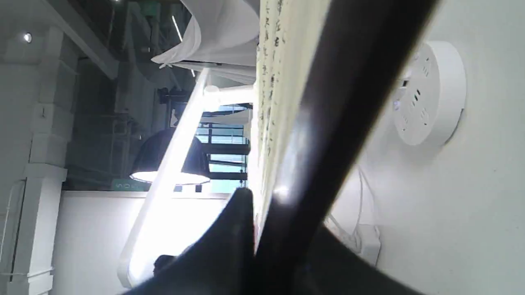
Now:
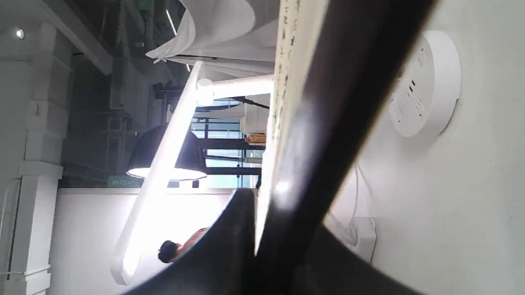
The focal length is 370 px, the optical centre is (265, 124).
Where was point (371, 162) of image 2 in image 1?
[375, 169]
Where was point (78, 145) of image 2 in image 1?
[83, 148]
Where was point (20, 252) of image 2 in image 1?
[22, 254]
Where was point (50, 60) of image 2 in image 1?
[56, 64]
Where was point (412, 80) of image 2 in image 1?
[417, 90]
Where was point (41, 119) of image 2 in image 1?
[46, 121]
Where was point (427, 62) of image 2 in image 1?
[432, 71]
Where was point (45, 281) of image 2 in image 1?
[48, 283]
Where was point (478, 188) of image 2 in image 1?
[483, 198]
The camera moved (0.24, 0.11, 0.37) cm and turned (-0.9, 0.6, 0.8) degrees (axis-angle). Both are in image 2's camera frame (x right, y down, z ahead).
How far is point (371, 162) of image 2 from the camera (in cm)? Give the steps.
Match in image 1: (375, 169)
Lens distortion: small
With the camera's turn undone = (375, 169) rotated by (0.9, -0.6, -0.8) degrees = (371, 161)
Parallax in y = 161 - 162 = -1 px, too small to triangulate
Depth ≈ 72.7 cm
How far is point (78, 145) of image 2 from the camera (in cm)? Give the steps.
Match in image 1: (83, 148)
Lens distortion: small
With the camera's turn undone = (83, 148) rotated by (0.9, -0.6, -0.8) degrees = (79, 145)
Parallax in x = 79 - 78 = 1 px, too small to triangulate
Depth ≈ 399.2 cm
